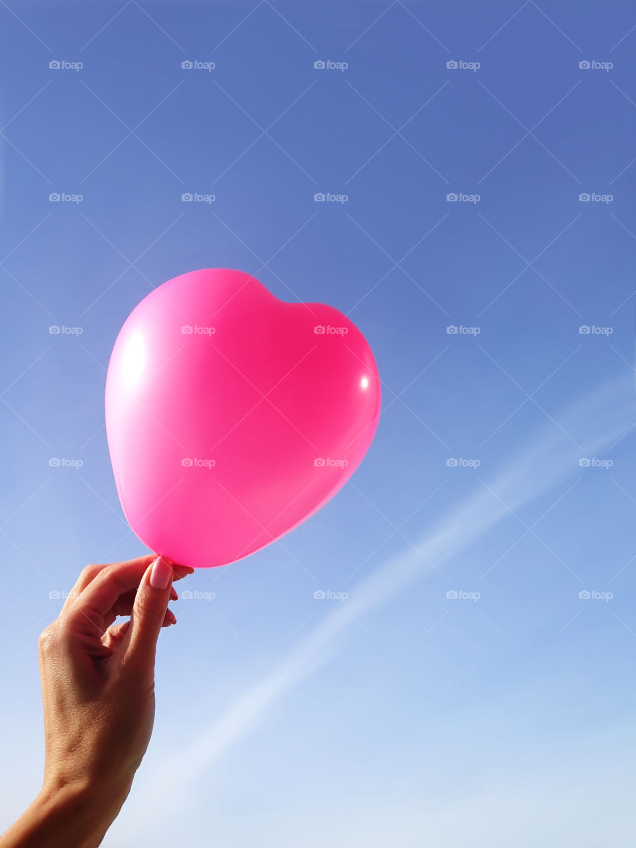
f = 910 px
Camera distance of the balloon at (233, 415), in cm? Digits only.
47.3
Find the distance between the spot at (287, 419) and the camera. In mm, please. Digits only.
480
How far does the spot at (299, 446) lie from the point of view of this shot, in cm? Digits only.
48.5
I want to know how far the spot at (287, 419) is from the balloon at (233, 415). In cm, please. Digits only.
2.9
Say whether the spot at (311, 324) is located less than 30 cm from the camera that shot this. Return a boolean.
false
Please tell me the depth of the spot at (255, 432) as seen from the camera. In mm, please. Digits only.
475
